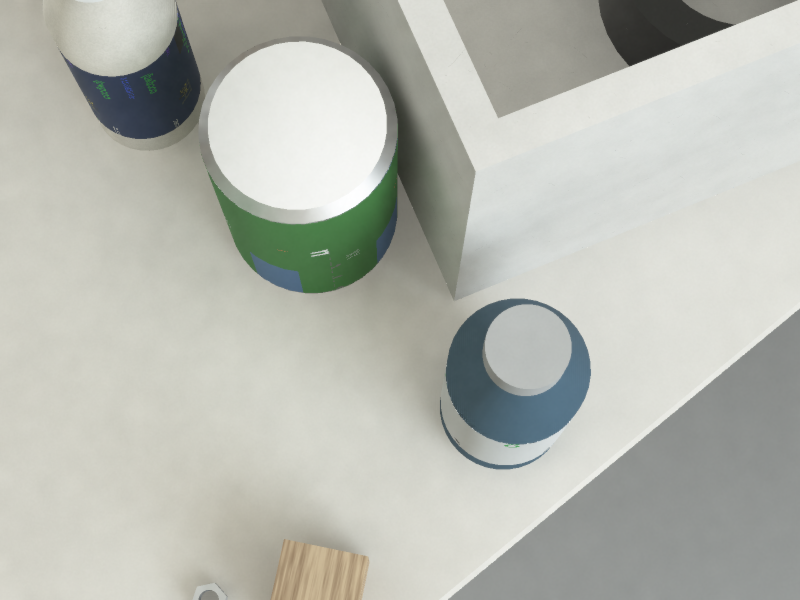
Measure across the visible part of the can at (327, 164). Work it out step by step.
Physical size ~ 7.1 cm
Opposite edges: (205, 164), (397, 164)
Size in the image = 397 - 205 = 192 px
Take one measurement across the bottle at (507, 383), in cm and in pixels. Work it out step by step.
Physical size ~ 5.2 cm
Opposite edges: (445, 372), (584, 397)
Size in the image = sqrt((584 - 445)**2 + (397 - 372)**2) = 141 px
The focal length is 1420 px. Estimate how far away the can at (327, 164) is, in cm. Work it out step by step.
Depth = focal length * physical size / size in the image = 1420 * 7.1 / 192 = 52.5 cm
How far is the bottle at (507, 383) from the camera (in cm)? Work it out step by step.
Depth = focal length * physical size / size in the image = 1420 * 5.2 / 141 = 52.4 cm
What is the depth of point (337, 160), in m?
0.518
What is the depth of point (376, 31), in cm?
53.6
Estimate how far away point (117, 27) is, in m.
0.529
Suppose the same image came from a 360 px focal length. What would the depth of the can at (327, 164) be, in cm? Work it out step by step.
Depth = focal length * physical size / size in the image = 360 * 7.1 / 192 = 13.3 cm
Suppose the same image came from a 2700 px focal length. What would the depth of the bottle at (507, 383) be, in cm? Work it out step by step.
Depth = focal length * physical size / size in the image = 2700 * 5.2 / 141 = 99.6 cm
